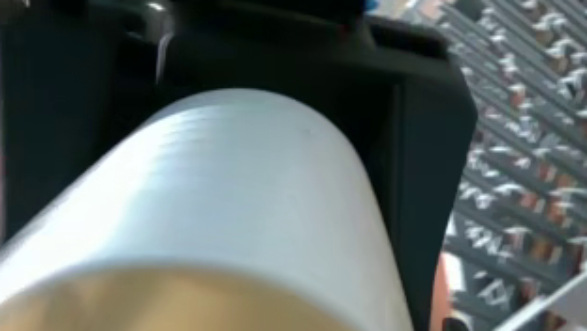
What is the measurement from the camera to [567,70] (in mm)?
507

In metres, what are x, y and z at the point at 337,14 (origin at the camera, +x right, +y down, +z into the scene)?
(0.011, -0.035, 0.142)

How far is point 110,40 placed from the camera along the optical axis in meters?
0.129

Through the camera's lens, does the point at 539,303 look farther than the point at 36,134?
Yes

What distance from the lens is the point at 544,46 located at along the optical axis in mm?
544

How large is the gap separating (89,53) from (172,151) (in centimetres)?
4.0

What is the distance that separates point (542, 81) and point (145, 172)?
1.623ft

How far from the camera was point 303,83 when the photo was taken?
0.133 meters

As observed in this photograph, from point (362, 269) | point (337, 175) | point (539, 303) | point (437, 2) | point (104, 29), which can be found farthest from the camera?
point (437, 2)

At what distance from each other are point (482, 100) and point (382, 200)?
1.527 feet

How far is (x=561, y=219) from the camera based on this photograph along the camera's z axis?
442 mm

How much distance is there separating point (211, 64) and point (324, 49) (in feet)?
0.079

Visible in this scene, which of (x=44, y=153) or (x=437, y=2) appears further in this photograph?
(x=437, y=2)

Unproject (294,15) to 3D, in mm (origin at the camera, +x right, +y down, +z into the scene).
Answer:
(1, -34, 142)

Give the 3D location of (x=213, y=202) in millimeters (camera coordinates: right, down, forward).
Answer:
(-10, 5, 83)

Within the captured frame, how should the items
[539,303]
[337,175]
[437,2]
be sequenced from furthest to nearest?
1. [437,2]
2. [539,303]
3. [337,175]

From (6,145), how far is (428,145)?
8.0cm

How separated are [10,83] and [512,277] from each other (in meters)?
0.411

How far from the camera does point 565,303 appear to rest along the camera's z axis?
12.39 inches

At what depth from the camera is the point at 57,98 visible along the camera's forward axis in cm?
12.2

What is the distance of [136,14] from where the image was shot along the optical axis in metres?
0.134

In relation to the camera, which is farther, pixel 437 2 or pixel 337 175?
pixel 437 2

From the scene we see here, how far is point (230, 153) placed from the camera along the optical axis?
9.7 cm
